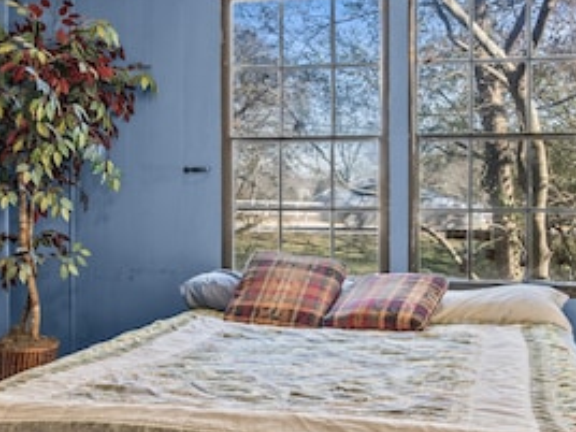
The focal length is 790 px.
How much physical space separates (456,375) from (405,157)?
2018mm

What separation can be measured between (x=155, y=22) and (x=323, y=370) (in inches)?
110

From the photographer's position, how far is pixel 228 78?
459 cm

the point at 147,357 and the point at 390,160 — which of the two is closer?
the point at 147,357

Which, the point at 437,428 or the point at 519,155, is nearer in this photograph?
the point at 437,428

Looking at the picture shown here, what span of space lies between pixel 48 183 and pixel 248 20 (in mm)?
1461

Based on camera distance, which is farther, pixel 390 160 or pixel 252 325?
pixel 390 160

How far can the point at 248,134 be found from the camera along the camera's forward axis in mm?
4584

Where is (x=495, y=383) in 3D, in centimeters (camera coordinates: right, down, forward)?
(62, 50, 234)

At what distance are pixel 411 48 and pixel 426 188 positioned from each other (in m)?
0.76

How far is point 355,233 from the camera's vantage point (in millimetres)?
4432

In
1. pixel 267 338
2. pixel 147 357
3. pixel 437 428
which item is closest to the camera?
pixel 437 428

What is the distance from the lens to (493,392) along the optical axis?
2.23 meters

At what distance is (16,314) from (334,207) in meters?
2.07

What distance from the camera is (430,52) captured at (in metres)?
4.34

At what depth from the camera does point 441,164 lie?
14.2ft

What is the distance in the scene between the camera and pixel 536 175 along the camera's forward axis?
13.7ft

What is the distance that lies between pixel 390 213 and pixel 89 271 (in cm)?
183

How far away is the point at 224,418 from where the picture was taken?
1.95 metres

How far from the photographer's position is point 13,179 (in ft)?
13.9

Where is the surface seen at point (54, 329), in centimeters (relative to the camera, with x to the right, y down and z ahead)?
(-140, 69, 481)

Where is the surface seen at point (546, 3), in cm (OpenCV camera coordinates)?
(137, -112, 420)

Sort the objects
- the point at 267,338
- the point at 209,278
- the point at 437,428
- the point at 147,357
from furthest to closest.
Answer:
the point at 209,278 > the point at 267,338 > the point at 147,357 > the point at 437,428
